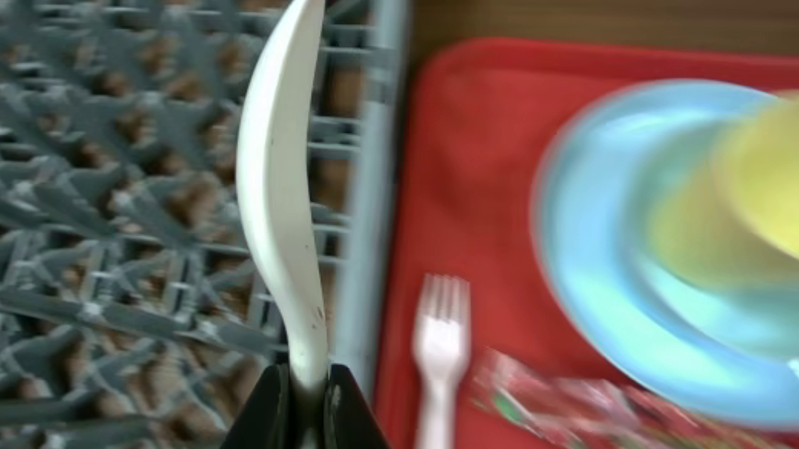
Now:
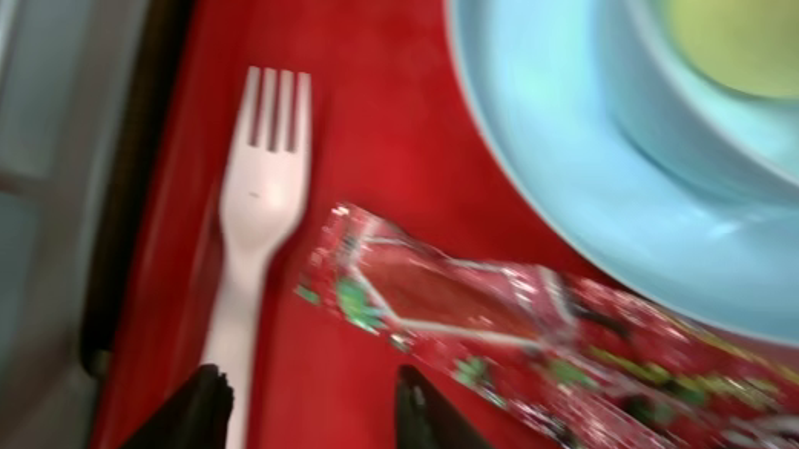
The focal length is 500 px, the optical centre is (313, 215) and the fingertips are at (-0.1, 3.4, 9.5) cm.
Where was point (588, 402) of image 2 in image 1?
out of view
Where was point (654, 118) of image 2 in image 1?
[643, 297]
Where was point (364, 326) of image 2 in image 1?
[514, 421]
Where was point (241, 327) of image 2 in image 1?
[442, 422]
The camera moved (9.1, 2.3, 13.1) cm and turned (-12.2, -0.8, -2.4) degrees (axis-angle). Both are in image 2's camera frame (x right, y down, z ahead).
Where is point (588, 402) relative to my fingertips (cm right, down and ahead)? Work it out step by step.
In image 1: out of view, so can't triangulate
Depth by eye ≈ 13.3 cm
Right of the camera = (x - centre x) · depth / focal length = (588 - 313) · 13.3 / 500 = 7.3 cm
Down from the camera = (y - centre y) · depth / focal length = (402 - 215) · 13.3 / 500 = 5.0 cm
From the fingertips = (right, down, depth) - fingertips = (7.3, 5.0, 13.3) - (-0.1, 3.4, 9.5) = (7.4, 1.6, 3.8) cm
Between the fingers? no
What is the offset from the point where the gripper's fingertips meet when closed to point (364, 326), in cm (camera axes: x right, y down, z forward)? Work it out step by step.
In image 1: (514, 421)
Lens distortion: small
Corrected for the turn = (514, 421) rotated by (12.2, 0.8, 2.4) degrees = (503, 313)
Shift in x = 503 - 364 = 139 px
Pixels from centre = 503 - 313 = 190 px
Depth = (focal length · move right - pixels from centre · move ahead) / shift = (500 · 9.1 - 190 · 13.1) / 139 = (4550 - 2489) / 139 = 2061 / 139 = 14.8 cm
Right of the camera = (x - centre x) · depth / focal length = (364 - 313) · 14.8 / 500 = 1.5 cm
Down from the camera = (y - centre y) · depth / focal length = (326 - 215) · 14.8 / 500 = 3.3 cm
From the fingertips = (right, down, depth) - fingertips = (1.5, 3.3, 14.8) - (-0.1, 3.4, 9.5) = (1.6, -0.1, 5.3) cm
Between the fingers? no
